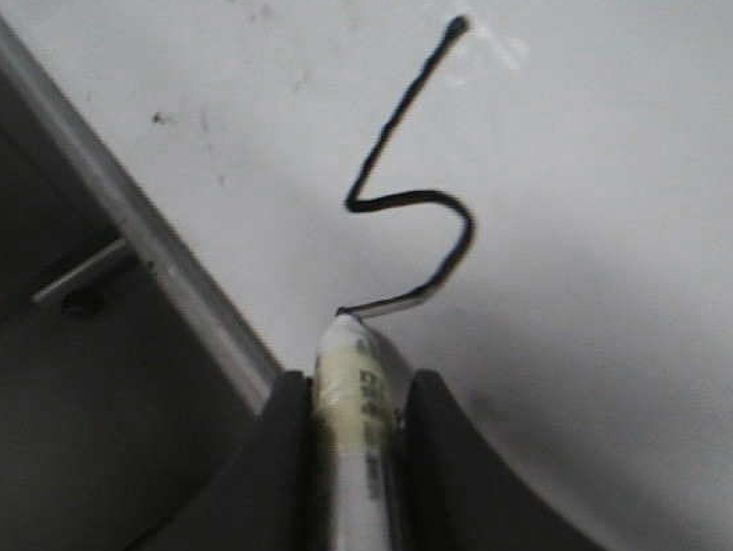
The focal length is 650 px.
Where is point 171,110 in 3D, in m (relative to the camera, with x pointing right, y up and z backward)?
(-0.068, 0.058, -0.226)

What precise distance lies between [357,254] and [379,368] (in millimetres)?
76

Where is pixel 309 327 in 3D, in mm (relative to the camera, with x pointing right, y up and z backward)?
(-17, -15, -195)

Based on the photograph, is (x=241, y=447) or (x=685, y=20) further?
(x=685, y=20)

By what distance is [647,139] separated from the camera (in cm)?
12.9

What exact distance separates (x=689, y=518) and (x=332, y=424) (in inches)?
3.34

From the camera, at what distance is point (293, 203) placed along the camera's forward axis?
0.193 meters

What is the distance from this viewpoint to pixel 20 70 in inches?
11.44

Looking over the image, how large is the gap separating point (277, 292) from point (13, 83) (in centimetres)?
18.4

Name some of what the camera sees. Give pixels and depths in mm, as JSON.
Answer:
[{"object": "white marker", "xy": [359, 423], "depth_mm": 93}]

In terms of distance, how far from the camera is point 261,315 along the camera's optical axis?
207 millimetres

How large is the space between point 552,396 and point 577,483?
0.78 inches

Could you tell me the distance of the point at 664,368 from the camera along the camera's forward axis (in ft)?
0.436

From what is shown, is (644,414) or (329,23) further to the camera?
(329,23)

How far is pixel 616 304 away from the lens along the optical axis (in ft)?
0.450

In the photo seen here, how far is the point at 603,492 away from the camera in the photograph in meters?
0.146

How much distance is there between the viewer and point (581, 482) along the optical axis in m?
0.149

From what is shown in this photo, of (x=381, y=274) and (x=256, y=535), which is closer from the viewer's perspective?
(x=256, y=535)
